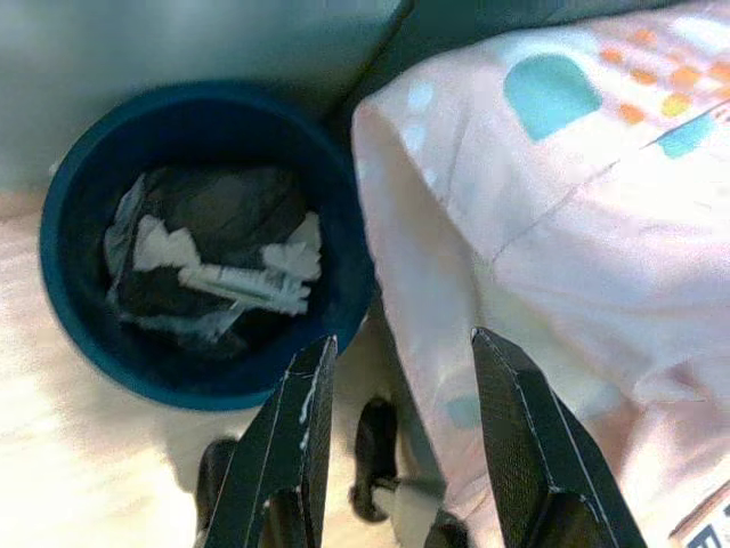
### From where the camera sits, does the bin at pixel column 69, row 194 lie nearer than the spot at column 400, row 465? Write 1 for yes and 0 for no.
1

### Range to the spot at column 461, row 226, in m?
About 0.20 m.

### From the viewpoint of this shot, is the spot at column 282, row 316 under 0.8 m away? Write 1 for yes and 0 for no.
1

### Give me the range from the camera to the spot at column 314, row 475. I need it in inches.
3 in.

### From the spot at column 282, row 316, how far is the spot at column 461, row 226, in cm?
Close to 35 cm.

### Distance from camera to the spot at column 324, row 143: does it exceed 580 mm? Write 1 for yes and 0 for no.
0

